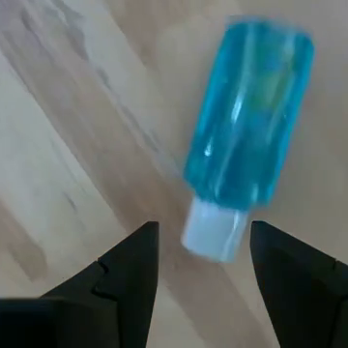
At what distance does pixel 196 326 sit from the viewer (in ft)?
0.457

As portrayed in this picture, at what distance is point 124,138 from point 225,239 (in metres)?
0.059

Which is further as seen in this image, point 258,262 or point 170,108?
point 170,108

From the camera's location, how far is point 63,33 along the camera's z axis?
13.0 centimetres

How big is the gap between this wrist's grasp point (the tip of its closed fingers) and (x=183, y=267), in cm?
3.5

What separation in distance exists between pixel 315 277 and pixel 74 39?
4.89 inches

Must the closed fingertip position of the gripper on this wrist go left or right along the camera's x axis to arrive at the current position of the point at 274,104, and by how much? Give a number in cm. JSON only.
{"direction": "right", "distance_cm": 2.6}

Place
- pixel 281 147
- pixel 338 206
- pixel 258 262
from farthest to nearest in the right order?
1. pixel 338 206
2. pixel 281 147
3. pixel 258 262

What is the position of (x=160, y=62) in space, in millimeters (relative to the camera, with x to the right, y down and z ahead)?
(-6, -47, 132)

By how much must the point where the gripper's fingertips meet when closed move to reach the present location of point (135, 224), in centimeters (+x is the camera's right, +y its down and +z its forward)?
(-2.7, 0.2, 2.6)

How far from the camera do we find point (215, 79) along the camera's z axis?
117 mm

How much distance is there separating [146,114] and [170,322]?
0.092 m

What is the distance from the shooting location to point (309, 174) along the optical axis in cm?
13.7

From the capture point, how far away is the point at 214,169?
11.4 centimetres

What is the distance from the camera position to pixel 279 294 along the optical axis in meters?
0.082

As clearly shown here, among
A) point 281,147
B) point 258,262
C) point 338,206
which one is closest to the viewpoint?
point 258,262

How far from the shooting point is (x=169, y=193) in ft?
0.444

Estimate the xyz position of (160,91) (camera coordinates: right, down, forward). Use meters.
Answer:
(-0.006, -0.035, 0.133)

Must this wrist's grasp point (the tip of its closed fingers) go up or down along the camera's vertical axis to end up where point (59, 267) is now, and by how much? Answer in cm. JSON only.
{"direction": "down", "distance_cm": 2.0}

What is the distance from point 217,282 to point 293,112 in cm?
7.9

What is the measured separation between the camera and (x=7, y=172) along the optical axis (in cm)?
13.2

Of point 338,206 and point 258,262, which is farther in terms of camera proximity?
point 338,206

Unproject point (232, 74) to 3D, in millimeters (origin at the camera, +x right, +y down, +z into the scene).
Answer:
(22, -37, 116)

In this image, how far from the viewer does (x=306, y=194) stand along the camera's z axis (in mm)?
138

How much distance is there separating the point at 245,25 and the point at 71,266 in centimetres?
11.9

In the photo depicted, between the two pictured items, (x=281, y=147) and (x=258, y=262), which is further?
(x=281, y=147)

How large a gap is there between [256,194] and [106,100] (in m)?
0.072
